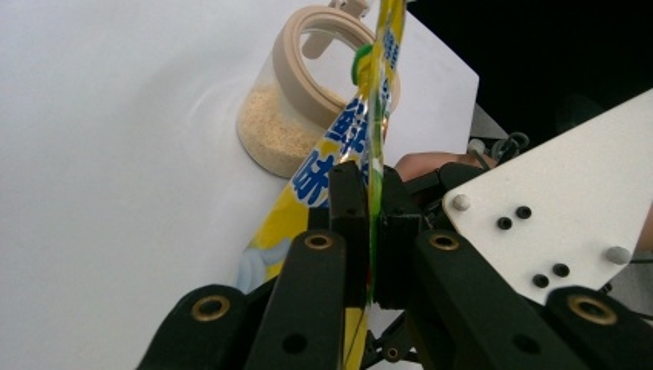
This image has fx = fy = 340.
Input: How much distance separates the camera from the spot at pixel (310, 124)?
Output: 0.190 m.
Input: From where the camera sits, does the spot at pixel (43, 201) lie nearer than the spot at pixel (610, 256)? (yes/no)
Output: No.
Input: I'd like to know which is nearer the camera: the spot at pixel (607, 241) or the spot at pixel (413, 42).
Output: The spot at pixel (607, 241).
Input: At what distance from the camera does the spot at pixel (37, 68) appear?
Output: 0.197 m.
